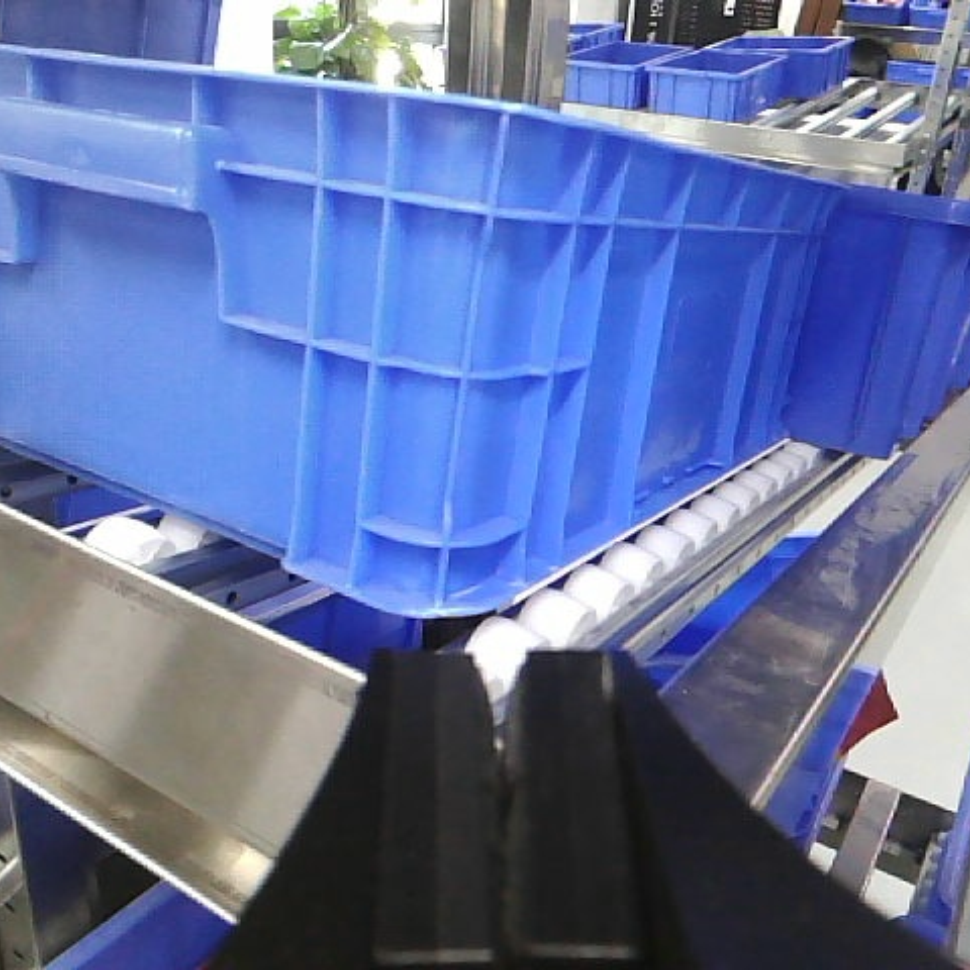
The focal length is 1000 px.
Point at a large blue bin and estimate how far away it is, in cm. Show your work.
Pixel: (910, 277)
Edge pixels: (864, 452), (932, 197)
Size in the image = sqrt((932 - 864)^2 + (452 - 197)^2) = 264 px
True size: about 16.9 cm
Distance from the camera = focal length * true size / size in the image = 1000 * 16.9 / 264 = 64.0 cm
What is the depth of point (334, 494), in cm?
34.1
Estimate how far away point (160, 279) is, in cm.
36.2
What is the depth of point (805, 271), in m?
0.598
